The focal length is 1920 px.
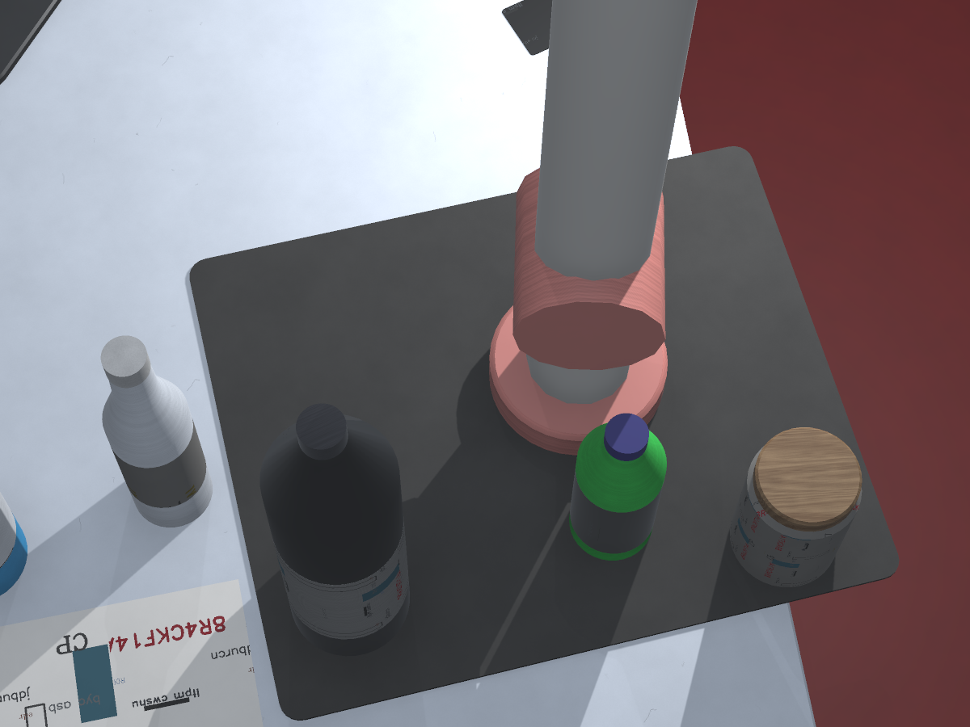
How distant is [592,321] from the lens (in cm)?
128.9

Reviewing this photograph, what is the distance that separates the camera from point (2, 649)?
1.401 meters

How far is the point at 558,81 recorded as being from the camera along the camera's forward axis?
1.100m

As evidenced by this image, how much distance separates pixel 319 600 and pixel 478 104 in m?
0.505

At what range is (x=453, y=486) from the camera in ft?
4.778

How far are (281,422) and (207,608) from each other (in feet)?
0.513

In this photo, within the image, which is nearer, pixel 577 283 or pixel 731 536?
pixel 577 283

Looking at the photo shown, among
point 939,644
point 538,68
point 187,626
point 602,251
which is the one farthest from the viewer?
point 939,644

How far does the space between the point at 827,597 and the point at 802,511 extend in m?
0.840

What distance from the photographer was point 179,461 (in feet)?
4.430

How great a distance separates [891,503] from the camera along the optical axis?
7.134 ft

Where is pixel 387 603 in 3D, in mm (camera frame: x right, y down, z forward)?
(-67, 166, 1330)

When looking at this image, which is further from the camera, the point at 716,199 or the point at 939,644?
the point at 939,644

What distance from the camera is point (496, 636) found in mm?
1405

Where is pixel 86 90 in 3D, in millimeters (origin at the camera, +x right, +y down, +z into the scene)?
(-334, -230, 1614)

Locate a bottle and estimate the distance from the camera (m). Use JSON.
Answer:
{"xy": [617, 488], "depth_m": 1.322}

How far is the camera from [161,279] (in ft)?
5.038

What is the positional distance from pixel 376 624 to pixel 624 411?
25.2 cm
